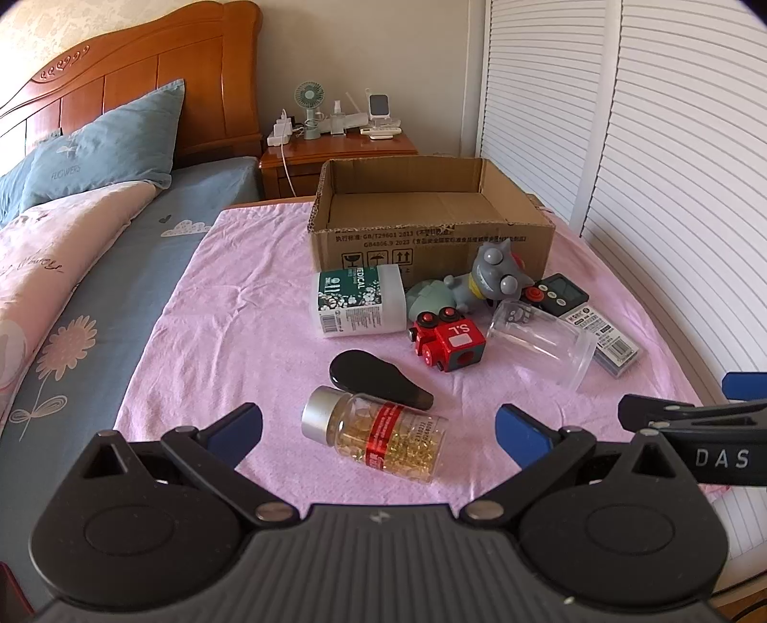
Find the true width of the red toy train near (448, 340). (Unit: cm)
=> around 5.5 cm
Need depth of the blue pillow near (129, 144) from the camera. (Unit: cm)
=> around 77.5 cm
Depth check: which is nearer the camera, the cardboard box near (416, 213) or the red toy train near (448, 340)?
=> the red toy train
